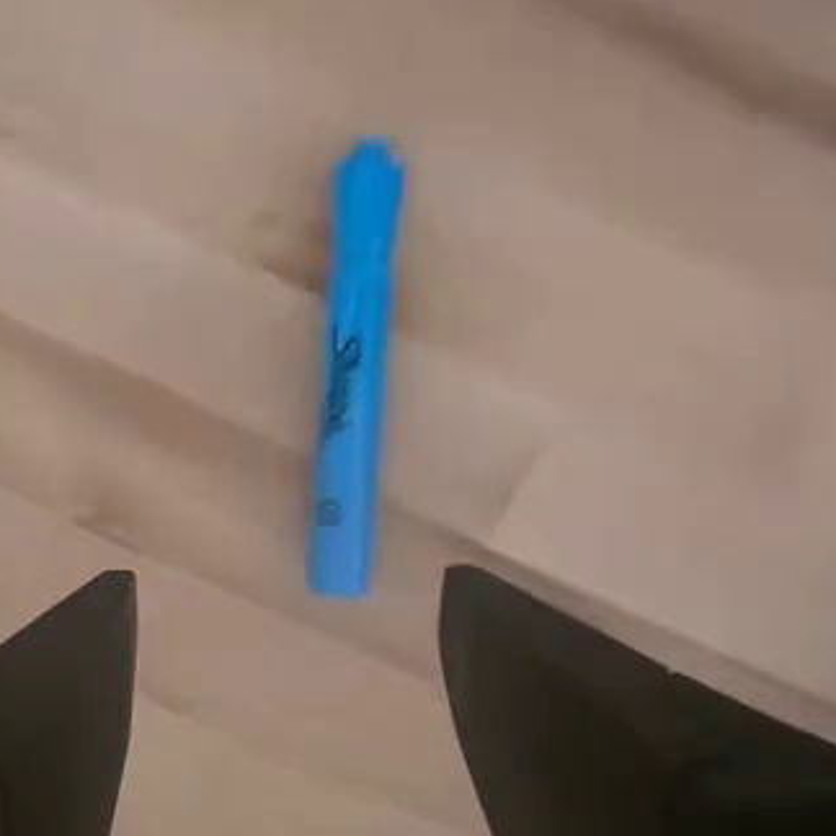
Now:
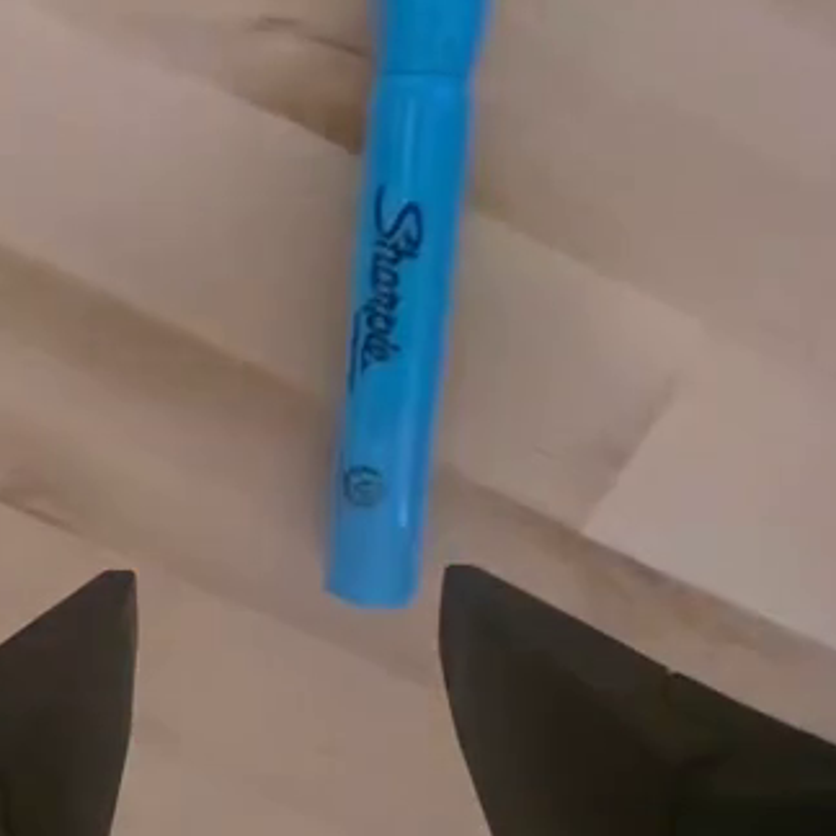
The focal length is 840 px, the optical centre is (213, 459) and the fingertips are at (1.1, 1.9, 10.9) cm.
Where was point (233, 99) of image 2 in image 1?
[242, 266]
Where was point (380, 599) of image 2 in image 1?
[344, 591]
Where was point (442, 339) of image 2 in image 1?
[380, 418]
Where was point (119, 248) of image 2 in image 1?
[165, 353]
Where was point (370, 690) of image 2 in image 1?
[340, 662]
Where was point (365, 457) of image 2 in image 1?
[332, 494]
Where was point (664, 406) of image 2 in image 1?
[534, 460]
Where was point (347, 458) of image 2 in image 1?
[320, 494]
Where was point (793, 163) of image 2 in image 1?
[606, 303]
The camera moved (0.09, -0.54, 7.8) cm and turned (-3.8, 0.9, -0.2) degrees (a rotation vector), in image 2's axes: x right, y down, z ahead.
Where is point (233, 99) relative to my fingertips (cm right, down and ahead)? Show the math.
Same point in image 1: (242, 266)
Lens distortion: small
Without the rotation = (242, 266) rotated by (3.8, -0.9, 0.2) degrees = (230, 207)
Shift in y = 207 - 99 = 108 px
Pixels from centre = 207 - 459 = -252 px
Depth = (focal length × move down - pixels from centre × move ahead) / shift = (840 × (-0.54) - (-252) × 7.8) / 108 = (-453.6 - (-1965.6)) / 108 = 1512 / 108 = 14.0 cm
Right of the camera = (x - centre x) × depth / focal length = (233 - 213) × 14.0 / 840 = 0.3 cm
Down from the camera = (y - centre y) × depth / focal length = (99 - 459) × 14.0 / 840 = -6.0 cm
From the fingertips = (right, down, depth) - fingertips = (0.3, -6.0, 14.0) - (1.1, 1.9, 10.9) = (-0.8, -7.9, 3.1) cm
Would the fingertips close on that exact spot? no
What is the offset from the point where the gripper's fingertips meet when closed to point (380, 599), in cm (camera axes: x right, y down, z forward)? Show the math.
Same point in image 1: (344, 591)
Lens distortion: small
Without the rotation = (344, 591) rotated by (3.8, -0.9, 0.2) degrees = (329, 535)
Shift in y = 535 - 599 = -64 px
Pixels from centre = 535 - 459 = 76 px
Depth = (focal length × move down - pixels from centre × move ahead) / shift = (840 × (-0.54) - 76 × 7.8) / (-64) = (-453.6 - 592.8) / (-64) = -1046.4 / (-64) = 16.4 cm
Right of the camera = (x - centre x) × depth / focal length = (380 - 213) × 16.4 / 840 = 3.3 cm
Down from the camera = (y - centre y) × depth / focal length = (599 - 459) × 16.4 / 840 = 2.7 cm
From the fingertips = (right, down, depth) - fingertips = (3.3, 2.7, 16.4) - (1.1, 1.9, 10.9) = (2.2, 0.8, 5.5) cm
Would the fingertips close on that exact spot? no
